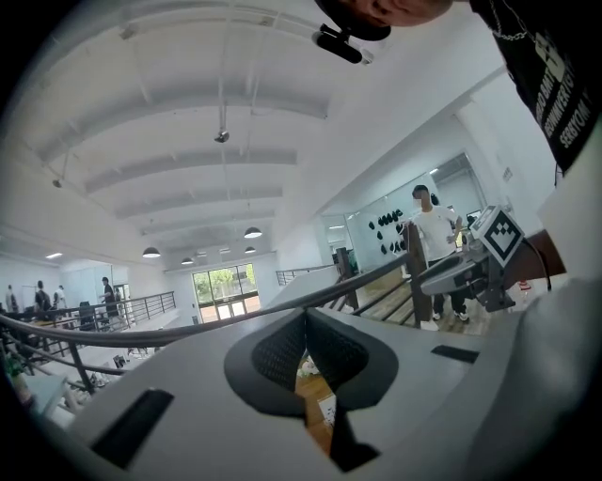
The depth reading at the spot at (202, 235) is 17 feet.
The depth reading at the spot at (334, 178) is 8 feet.
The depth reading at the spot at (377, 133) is 5 feet.
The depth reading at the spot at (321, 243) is 12 feet.
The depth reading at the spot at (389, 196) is 11 feet.
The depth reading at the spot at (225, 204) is 14 feet.
